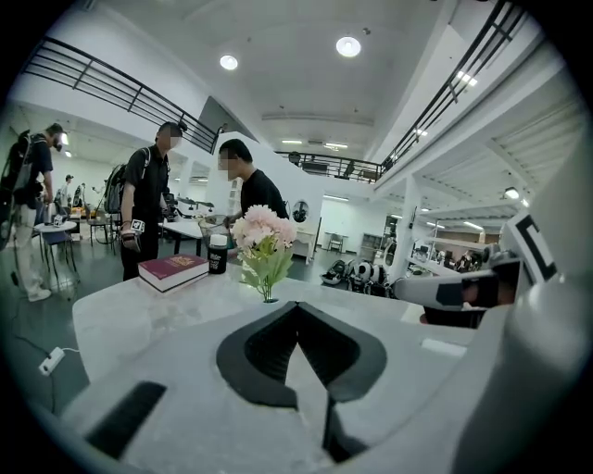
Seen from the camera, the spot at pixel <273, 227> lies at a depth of 0.25 m.
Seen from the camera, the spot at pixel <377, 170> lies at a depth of 4.63 m.
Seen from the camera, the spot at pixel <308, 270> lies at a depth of 2.92 m.
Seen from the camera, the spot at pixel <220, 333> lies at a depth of 0.25 m.
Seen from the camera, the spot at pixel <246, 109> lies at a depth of 4.75 m.
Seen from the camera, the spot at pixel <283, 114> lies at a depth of 5.42 m.
